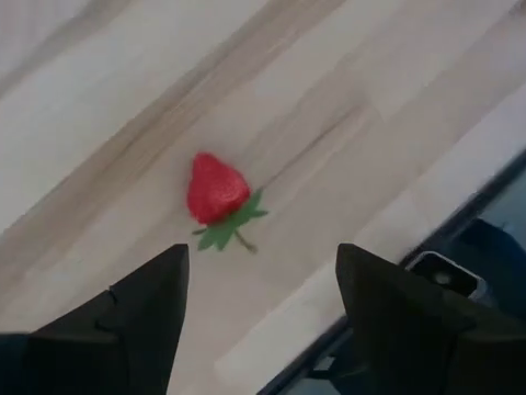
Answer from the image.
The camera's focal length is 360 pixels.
Q: For the next grasp on the strawberry at <216, 192>, shift left or shift right?
A: Left.
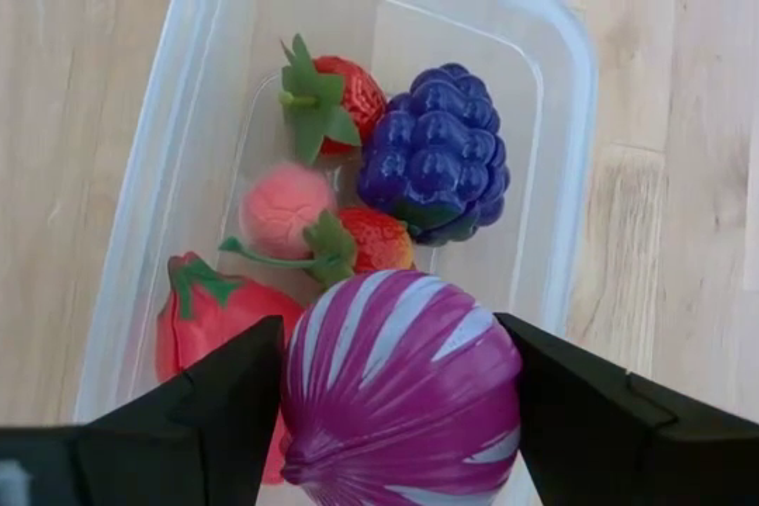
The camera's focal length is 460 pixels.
Q: For the next grasp on the pink berry at <281, 208>, shift left or shift right?
A: Left.
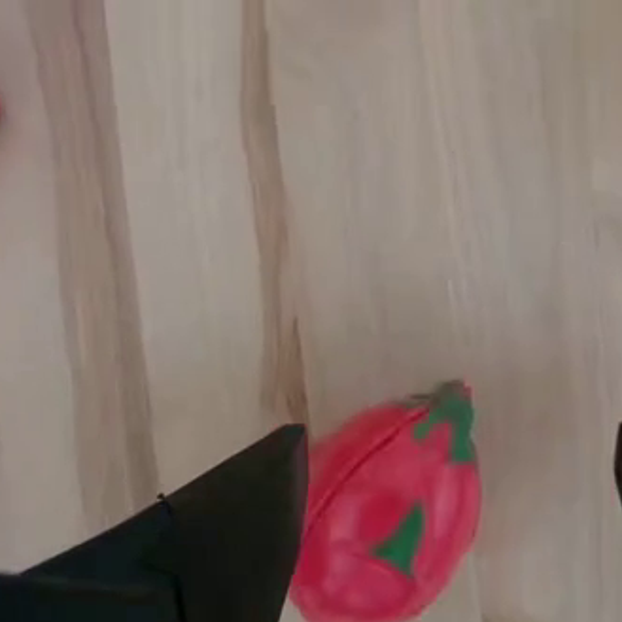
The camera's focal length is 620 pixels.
Q: For the next grasp on the red fruit at <390, 511>, shift left or shift right?
A: Left.
